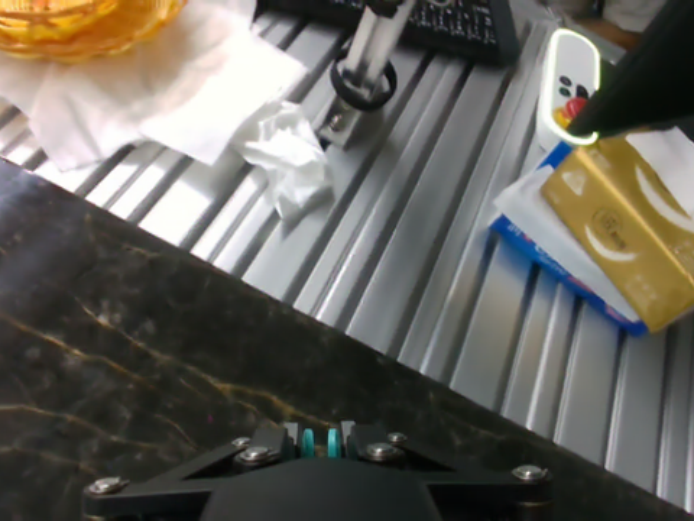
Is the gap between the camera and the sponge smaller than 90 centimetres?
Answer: I don't see the sponge anywhere in the frame.
